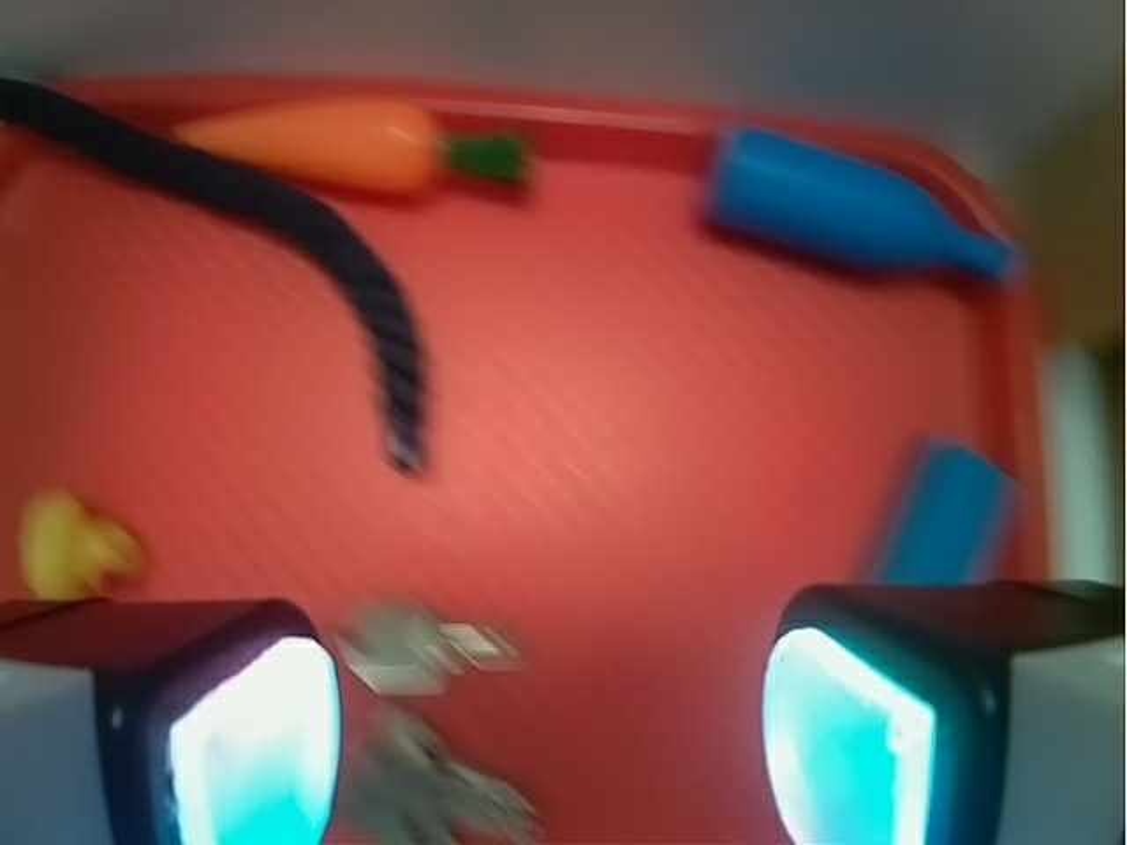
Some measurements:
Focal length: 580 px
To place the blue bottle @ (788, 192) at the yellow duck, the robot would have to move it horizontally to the left in the image.
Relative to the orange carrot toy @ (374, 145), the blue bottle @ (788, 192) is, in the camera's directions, 144 mm right, 18 mm down and 4 mm back.
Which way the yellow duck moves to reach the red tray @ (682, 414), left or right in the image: right.
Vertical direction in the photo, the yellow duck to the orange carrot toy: up.
